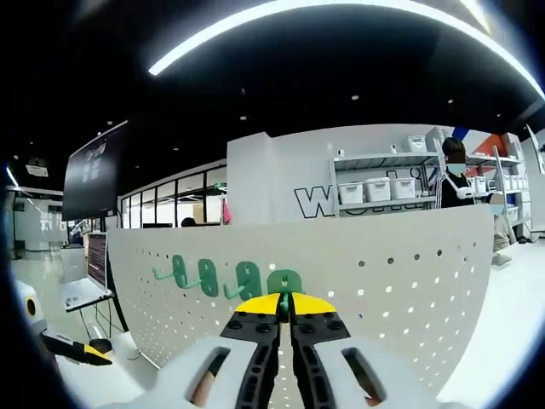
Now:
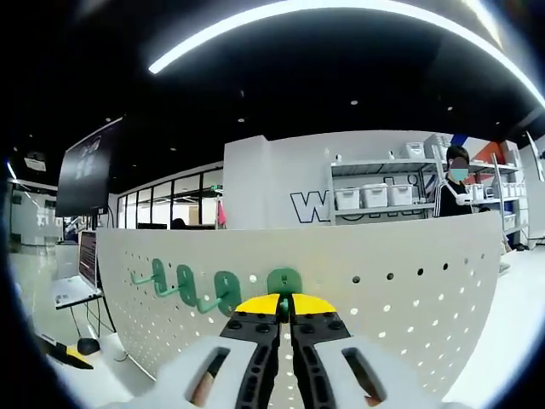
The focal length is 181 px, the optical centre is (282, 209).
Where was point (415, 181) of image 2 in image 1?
[418, 175]
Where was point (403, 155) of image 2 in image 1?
[405, 149]
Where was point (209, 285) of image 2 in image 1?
[231, 276]
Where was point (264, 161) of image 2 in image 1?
[267, 158]
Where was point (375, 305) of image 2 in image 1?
[378, 287]
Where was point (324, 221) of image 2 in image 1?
[328, 216]
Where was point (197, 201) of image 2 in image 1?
[201, 200]
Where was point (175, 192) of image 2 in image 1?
[179, 191]
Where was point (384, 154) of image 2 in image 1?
[386, 148]
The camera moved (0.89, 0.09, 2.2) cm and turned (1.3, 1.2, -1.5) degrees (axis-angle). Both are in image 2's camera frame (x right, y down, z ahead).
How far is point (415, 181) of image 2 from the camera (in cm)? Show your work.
Same point in image 1: (418, 175)
Lens distortion: too large to triangulate
Depth ≈ 225.1 cm
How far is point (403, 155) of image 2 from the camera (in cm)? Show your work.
Same point in image 1: (405, 149)
Lens distortion: too large to triangulate
Depth ≈ 205.4 cm
